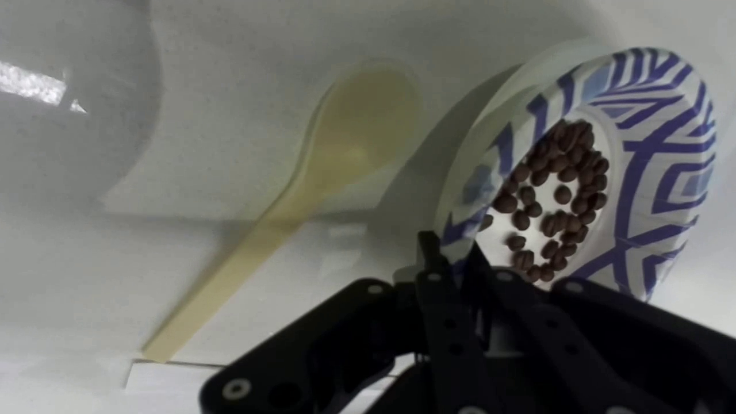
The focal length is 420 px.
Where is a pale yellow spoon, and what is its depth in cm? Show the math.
Location: (366, 119)
Opposite edges: (160, 361), (404, 74)
Size in the image = sqrt((404 - 160)^2 + (361 - 74)^2) = 377 px
Actual size: about 15.3 cm
Distance from the camera = focal length * actual size / size in the image = 420 * 15.3 / 377 = 17.0 cm
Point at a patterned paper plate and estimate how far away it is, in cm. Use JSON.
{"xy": [640, 124], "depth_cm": 18.6}
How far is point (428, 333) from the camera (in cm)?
9.4
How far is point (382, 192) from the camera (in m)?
0.18
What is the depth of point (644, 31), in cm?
21.1
